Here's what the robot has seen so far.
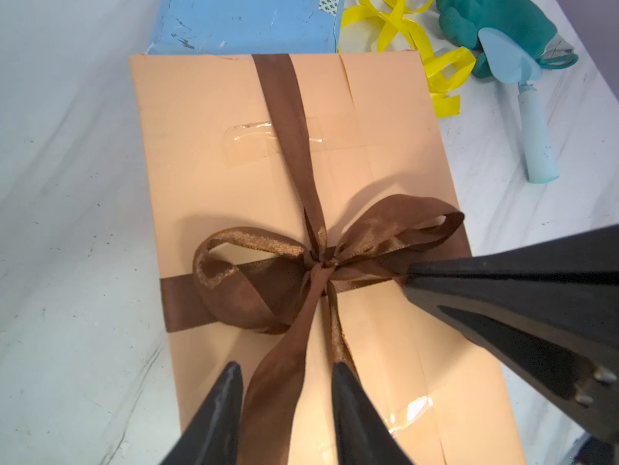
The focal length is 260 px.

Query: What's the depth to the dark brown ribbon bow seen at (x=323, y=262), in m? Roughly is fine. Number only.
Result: 0.12
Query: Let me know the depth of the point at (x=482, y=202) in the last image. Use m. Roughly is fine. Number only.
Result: 0.32
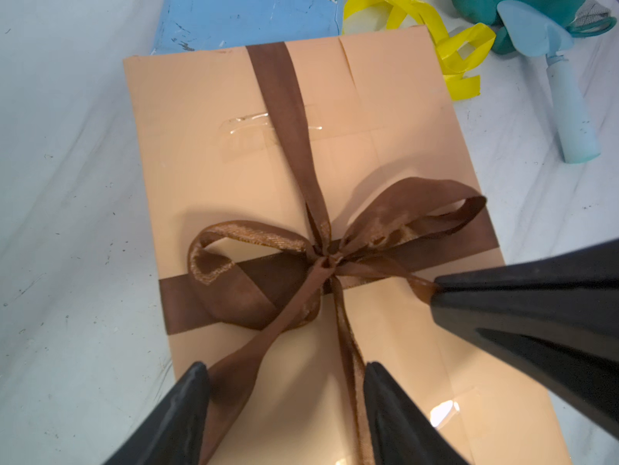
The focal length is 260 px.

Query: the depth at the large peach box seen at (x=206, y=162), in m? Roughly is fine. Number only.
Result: 0.11
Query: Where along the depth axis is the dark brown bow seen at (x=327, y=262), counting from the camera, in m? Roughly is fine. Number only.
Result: 0.11
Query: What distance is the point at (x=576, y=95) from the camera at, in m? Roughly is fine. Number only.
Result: 0.29
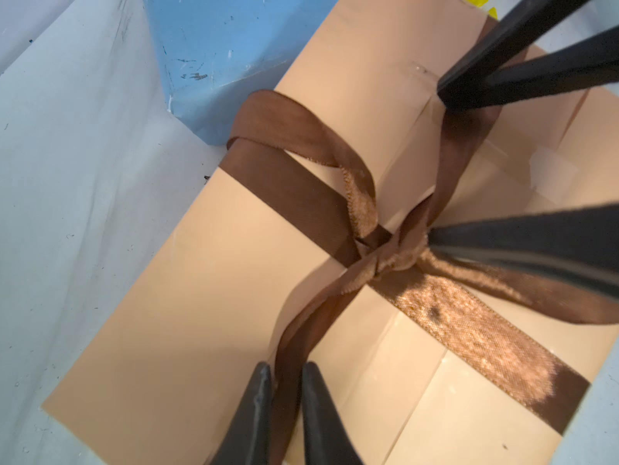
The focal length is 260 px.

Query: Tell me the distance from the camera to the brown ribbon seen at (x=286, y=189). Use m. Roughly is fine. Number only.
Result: 0.10
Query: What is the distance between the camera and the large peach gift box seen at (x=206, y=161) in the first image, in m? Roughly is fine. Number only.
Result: 0.12
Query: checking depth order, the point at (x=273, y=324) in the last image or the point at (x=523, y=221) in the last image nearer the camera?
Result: point at (x=523, y=221) in the last image
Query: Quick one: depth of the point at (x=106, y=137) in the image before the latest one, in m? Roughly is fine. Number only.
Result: 0.24
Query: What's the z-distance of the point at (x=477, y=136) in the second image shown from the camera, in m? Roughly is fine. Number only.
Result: 0.30
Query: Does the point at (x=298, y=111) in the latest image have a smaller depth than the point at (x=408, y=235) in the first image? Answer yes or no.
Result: yes
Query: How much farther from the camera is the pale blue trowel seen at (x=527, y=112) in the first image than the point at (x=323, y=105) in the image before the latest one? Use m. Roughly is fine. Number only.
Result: 0.20
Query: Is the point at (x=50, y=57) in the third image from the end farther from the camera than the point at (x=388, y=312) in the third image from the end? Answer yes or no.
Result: yes
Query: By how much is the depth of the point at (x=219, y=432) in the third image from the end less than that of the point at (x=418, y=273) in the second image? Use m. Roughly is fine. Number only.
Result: 0.06
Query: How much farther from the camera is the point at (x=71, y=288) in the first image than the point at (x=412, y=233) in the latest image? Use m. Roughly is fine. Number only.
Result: 0.11
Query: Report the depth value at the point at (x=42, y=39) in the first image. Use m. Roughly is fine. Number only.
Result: 0.22
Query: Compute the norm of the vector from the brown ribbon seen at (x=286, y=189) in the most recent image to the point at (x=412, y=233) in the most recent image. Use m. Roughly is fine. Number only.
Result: 0.05
